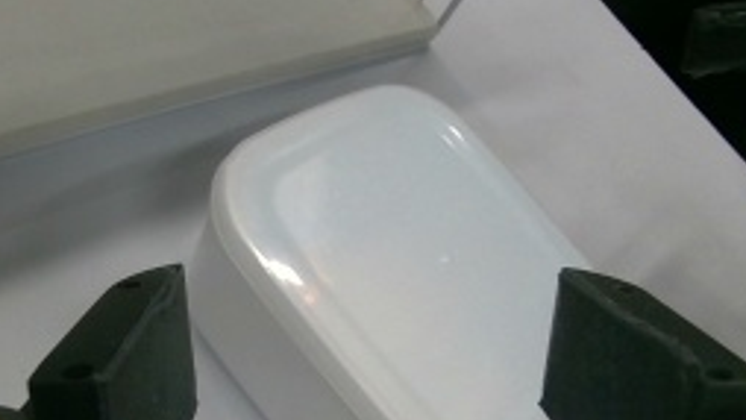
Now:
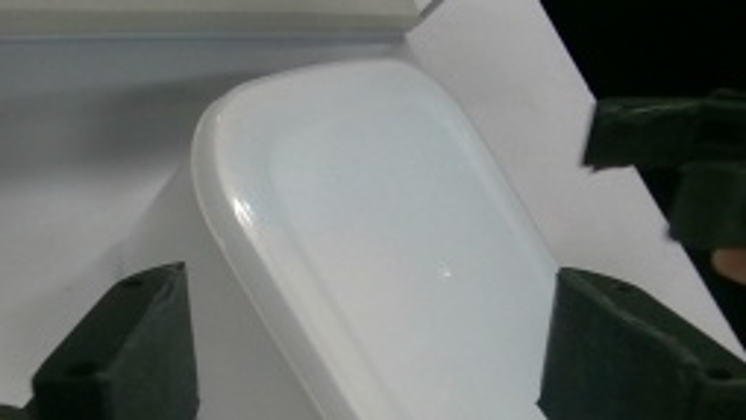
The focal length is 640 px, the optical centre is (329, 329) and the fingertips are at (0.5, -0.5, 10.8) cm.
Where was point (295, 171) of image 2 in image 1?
[297, 200]
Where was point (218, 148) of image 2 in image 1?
[228, 192]
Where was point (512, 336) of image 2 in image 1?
[520, 310]
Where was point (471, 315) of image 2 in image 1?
[476, 297]
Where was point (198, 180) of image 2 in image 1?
[216, 220]
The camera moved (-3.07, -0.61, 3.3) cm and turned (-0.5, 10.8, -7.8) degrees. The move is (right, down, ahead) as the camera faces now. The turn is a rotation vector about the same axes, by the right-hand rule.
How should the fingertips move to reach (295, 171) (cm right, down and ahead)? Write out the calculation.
Match in image 1: (297, 200)
Lens distortion: small
Without the rotation = (297, 200) rotated by (0.5, -10.8, 7.8) degrees = (193, 179)
Disparity in x = 193 − 295 = -102 px
Pixels from centre = 193 − 329 = -136 px
Depth = (focal length × move right − pixels from centre × move ahead) / disparity = (640 × (-3.07) − (-136) × 3.3) / (-102) = (-1964.8 − (-448.8)) / (-102) = -1516 / (-102) = 14.9 cm
Right of the camera = (x − centre x) × depth / focal length = (295 − 329) × 14.9 / 640 = -0.8 cm
Down from the camera = (y − centre y) × depth / focal length = (171 − 329) × 14.9 / 640 = -3.7 cm
From the fingertips = (right, down, depth) − fingertips = (-0.8, -3.7, 14.9) − (0.5, -0.5, 10.8) = (-1.3, -3.2, 4.1) cm
If I closed now, would that point be between the fingertips? no
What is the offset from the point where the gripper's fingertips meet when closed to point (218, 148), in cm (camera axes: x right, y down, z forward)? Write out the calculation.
Match in image 1: (228, 192)
Lens distortion: small
Without the rotation = (228, 192) rotated by (0.5, -10.8, 7.8) degrees = (120, 158)
Disparity in x = 120 − 218 = -98 px
Pixels from centre = 120 − 329 = -209 px
Depth = (focal length × move right − pixels from centre × move ahead) / disparity = (640 × (-3.07) − (-209) × 3.3) / (-98) = (-1964.8 − (-689.7)) / (-98) = -1275.1 / (-98) = 13.0 cm
Right of the camera = (x − centre x) × depth / focal length = (218 − 329) × 13.0 / 640 = -2.3 cm
Down from the camera = (y − centre y) × depth / focal length = (148 − 329) × 13.0 / 640 = -3.7 cm
From the fingertips = (right, down, depth) − fingertips = (-2.3, -3.7, 13.0) − (0.5, -0.5, 10.8) = (-2.8, -3.2, 2.2) cm
If I closed now, would that point be between the fingertips? no
